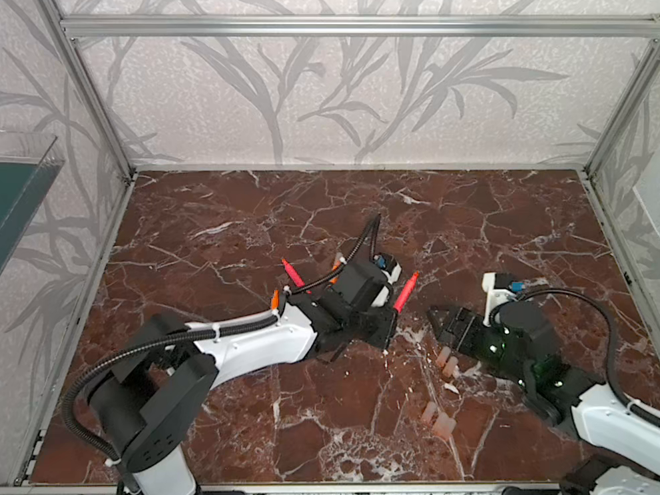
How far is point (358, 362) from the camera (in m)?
0.923
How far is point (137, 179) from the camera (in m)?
1.231
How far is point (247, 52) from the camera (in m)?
1.036
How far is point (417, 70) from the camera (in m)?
1.074
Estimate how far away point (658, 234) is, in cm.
86.1
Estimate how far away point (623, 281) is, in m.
1.045
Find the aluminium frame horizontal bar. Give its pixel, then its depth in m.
(71, 26), 0.954 m
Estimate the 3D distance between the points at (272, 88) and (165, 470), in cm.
79.3
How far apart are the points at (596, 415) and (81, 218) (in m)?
1.041
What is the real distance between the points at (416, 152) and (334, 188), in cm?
23.7
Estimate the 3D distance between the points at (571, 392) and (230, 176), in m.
0.890
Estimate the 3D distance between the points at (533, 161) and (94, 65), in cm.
107.2
